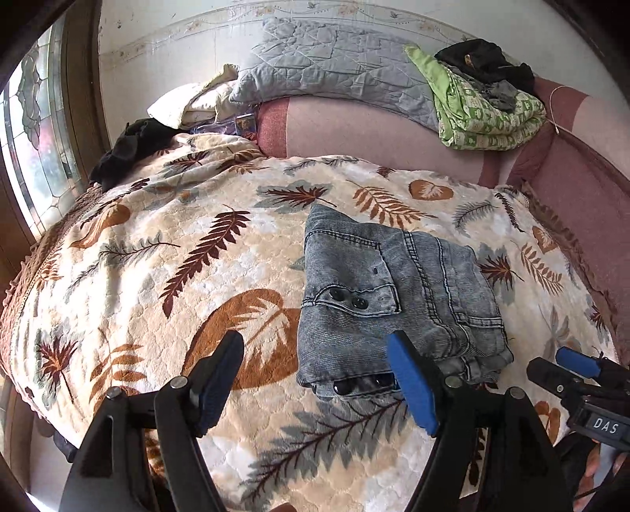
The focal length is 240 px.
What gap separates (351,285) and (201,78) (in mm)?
884

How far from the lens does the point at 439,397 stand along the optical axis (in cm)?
6.3

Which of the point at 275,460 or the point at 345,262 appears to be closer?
the point at 275,460

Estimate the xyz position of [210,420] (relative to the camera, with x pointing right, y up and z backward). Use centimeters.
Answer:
(-3.5, -5.0, -6.4)

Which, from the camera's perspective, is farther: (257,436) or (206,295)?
(206,295)

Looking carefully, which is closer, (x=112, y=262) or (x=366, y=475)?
(x=366, y=475)

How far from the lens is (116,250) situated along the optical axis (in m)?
0.284

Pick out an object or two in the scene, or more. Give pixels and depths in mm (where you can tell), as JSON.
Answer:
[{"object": "window", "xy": [35, 158]}, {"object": "green patterned blanket", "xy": [484, 110], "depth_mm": 399}, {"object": "grey quilt", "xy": [335, 67], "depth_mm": 458}, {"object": "black garment", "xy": [125, 154], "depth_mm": 477}, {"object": "leaf-patterned blanket", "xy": [177, 275], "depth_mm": 276}, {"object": "pink headboard", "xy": [373, 134], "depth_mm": 572}]

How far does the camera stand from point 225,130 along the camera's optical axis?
0.585 metres

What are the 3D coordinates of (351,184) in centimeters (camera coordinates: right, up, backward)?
(7.7, 17.6, -46.9)

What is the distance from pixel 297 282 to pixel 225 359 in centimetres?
20.4

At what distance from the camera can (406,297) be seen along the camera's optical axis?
21.4cm

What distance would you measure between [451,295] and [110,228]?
513 mm

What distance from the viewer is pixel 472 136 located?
0.472m

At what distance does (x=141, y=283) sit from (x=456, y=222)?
1.787ft

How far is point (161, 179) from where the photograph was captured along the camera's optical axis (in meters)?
0.460

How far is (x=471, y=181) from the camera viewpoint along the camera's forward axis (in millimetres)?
613

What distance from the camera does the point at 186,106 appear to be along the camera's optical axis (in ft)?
1.675
